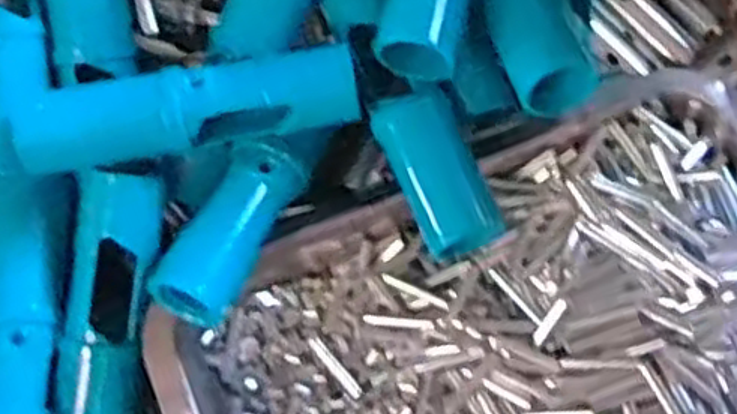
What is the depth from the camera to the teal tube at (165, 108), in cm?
34.4
